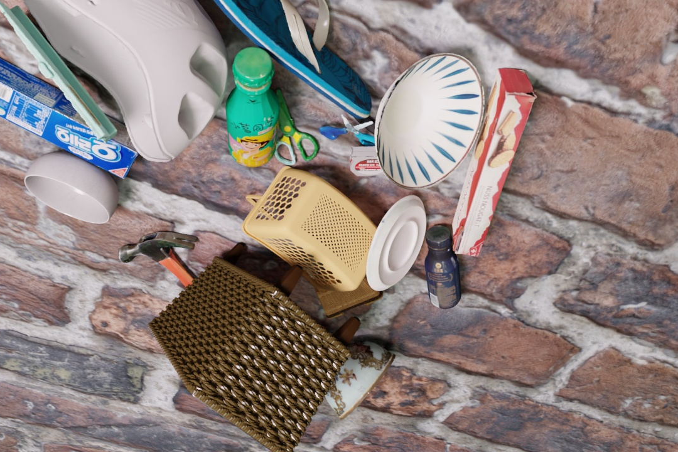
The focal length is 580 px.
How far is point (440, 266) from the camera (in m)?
0.93
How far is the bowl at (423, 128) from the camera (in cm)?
75.1
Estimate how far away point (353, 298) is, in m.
0.97
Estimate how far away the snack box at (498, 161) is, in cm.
81.2
